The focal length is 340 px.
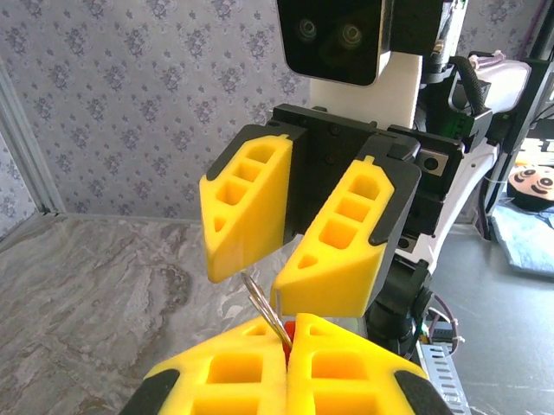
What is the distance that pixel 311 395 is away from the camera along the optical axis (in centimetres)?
5.6

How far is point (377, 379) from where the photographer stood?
61 mm

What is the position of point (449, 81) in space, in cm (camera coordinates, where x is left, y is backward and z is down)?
(-11.7, -23.5, -8.8)

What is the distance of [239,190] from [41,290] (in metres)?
0.63

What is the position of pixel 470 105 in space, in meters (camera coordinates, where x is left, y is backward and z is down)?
(-0.143, -0.254, -0.077)

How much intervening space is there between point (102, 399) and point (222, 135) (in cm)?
50.5

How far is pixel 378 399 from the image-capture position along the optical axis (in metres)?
0.06

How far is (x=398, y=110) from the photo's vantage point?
0.15 meters

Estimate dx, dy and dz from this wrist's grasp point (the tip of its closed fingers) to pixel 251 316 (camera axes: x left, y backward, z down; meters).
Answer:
(0.050, -0.457, 0.140)

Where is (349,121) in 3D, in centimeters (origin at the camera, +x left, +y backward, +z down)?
(-3.0, -15.1, -3.9)

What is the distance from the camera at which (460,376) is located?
0.47 meters

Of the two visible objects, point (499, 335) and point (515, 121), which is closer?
point (515, 121)

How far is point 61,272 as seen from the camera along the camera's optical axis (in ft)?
2.05

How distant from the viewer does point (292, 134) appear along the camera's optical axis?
149 mm

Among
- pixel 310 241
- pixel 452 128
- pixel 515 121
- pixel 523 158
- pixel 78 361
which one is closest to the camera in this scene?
pixel 310 241

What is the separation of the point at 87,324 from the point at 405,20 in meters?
0.60

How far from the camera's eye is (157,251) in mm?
678

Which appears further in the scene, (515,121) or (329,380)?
(515,121)

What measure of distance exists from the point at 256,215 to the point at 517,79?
0.41m

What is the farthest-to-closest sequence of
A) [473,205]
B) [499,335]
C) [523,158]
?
[523,158], [473,205], [499,335]

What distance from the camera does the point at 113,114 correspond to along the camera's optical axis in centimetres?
71.3

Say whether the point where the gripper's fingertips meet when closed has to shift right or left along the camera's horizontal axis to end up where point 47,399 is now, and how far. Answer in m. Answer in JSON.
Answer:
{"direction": "left", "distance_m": 0.306}

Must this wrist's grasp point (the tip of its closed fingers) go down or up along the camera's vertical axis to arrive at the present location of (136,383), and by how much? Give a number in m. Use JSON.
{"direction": "down", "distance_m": 0.203}

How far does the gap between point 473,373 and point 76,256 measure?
2.337ft

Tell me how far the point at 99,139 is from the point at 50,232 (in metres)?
0.23

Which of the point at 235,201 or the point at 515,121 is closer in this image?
the point at 235,201

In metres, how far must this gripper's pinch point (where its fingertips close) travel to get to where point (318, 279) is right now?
0.02
